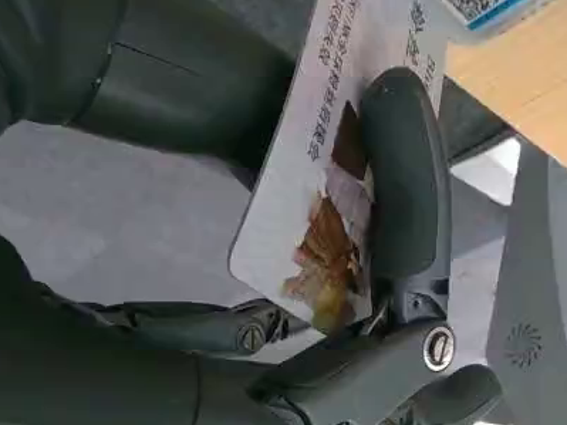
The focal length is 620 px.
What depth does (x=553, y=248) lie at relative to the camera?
118.2 cm

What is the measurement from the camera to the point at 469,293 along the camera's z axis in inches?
82.32

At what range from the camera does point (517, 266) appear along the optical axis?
1.235 m

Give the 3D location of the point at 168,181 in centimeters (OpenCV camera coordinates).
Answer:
(-27.2, -7.7, 158.6)

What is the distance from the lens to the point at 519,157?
1337mm

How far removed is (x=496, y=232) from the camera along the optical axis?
1689 mm

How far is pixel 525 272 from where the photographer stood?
1.217 metres

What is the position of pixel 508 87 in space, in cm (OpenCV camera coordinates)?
(9.4, -5.3, 24.5)

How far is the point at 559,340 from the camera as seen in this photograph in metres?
1.101

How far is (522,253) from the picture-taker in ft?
4.061

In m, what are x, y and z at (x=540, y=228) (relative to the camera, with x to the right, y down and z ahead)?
(0.540, 0.033, 1.224)

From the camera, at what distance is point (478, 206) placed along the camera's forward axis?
5.149ft
